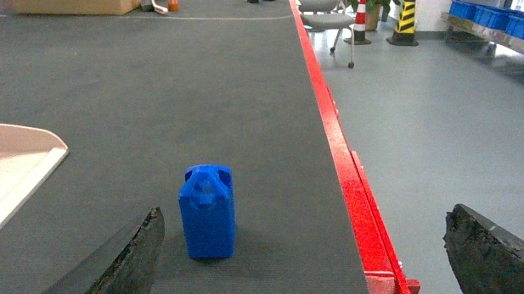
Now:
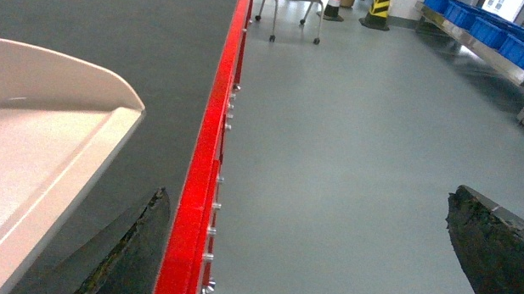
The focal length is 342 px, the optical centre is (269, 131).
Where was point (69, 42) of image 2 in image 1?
[173, 79]
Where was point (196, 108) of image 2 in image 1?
[308, 114]
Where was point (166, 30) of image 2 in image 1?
[247, 59]
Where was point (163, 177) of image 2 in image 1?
[313, 168]
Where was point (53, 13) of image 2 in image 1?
[148, 60]
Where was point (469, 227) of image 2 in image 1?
on the gripper
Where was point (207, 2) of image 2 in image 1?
[270, 33]
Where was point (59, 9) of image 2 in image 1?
[151, 56]
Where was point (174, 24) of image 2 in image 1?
[252, 54]
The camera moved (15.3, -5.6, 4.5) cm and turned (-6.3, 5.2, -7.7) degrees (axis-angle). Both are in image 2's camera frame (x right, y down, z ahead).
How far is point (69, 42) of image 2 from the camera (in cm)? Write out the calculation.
Match in image 1: (173, 79)
Lens distortion: small
With the camera's turn undone = (173, 79) rotated by (6.3, -5.2, 7.7) degrees = (147, 22)
Disparity in x = 147 - 69 = 78 px
Pixels from centre = 147 - 269 = -122 px
Depth = (focal length · move right - pixels from centre · move ahead) / disparity = (342 · 15.3 - (-122) · 4.5) / 78 = (5232.6 - (-549)) / 78 = 5781.6 / 78 = 74.1 cm
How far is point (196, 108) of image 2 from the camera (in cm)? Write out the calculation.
Match in image 1: (308, 114)
Lens distortion: small
With the camera's turn undone = (308, 114) rotated by (6.3, -5.2, 7.7) degrees = (282, 80)
Disparity in x = 282 - 196 = 86 px
Pixels from centre = 282 - 269 = 13 px
Depth = (focal length · move right - pixels from centre · move ahead) / disparity = (342 · 15.3 - 13 · 4.5) / 86 = (5232.6 - 58.5) / 86 = 5174.1 / 86 = 60.2 cm
